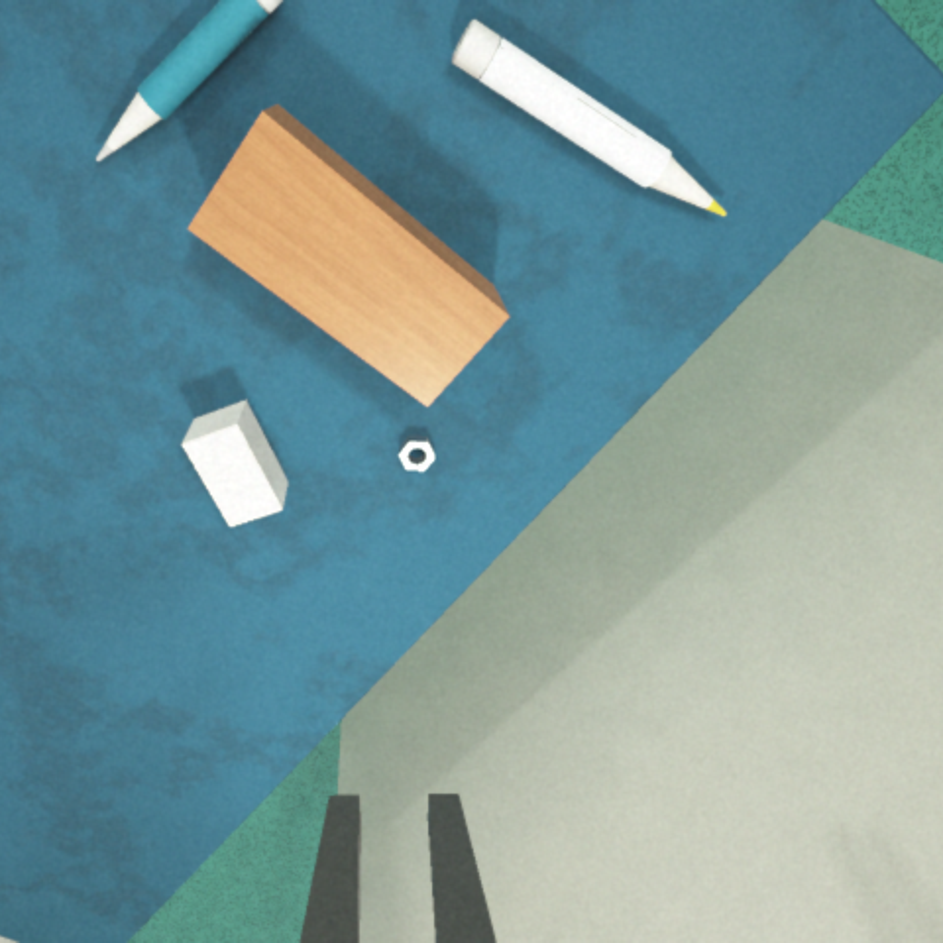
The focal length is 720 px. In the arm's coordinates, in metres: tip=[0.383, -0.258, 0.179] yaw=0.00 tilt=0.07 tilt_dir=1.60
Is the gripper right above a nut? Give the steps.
Nut: at (411, 444)
Spot straight below the gripper: (383, 313)
Gap right in the image: about 0.013 m
Gap up in the image: about -0.081 m
Image right, in the arm's axes = (cos(yaw), sin(yaw)) = (cos(0.00), sin(0.00)) = (1.000, 0.000)
Image up, in the arm's axes = (-sin(yaw), cos(yaw)) = (0.000, 1.000)
Move = gap right * image right + gap up * image up = 0.013 * (1.000, 0.000) + (-0.081) * (0.000, 1.000) = (0.013, -0.081) m
Goal = tip + move = (0.383, -0.258) + (0.013, -0.081) = (0.396, -0.339) m
Length of the move = sqrt(0.013^2 + (-0.081)^2) = 0.082 m
Lined up (within 0.02 m)? 0.082 >= 0.02, so no
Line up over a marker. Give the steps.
Marker: at (574, 114)
Spot straight below the gripper: (383, 313)
Gap right in the image: about 0.078 m
Gap up in the image: about 0.070 m
Image right, in the arm's axes = (cos(yaw), sin(yaw)) = (cos(0.00), sin(0.00)) = (1.000, 0.000)
Image up, in the arm's axes = (-sin(yaw), cos(yaw)) = (0.000, 1.000)
Move = gap right * image right + gap up * image up = 0.078 * (1.000, 0.000) + 0.070 * (0.000, 1.000) = (0.078, 0.070) m
Goal = tip + move = (0.383, -0.258) + (0.078, 0.070) = (0.461, -0.188) m
Length of the move = sqrt(0.078^2 + 0.070^2) = 0.105 m
Lined up already (within 0.02 m)? 0.105 >= 0.02, so no
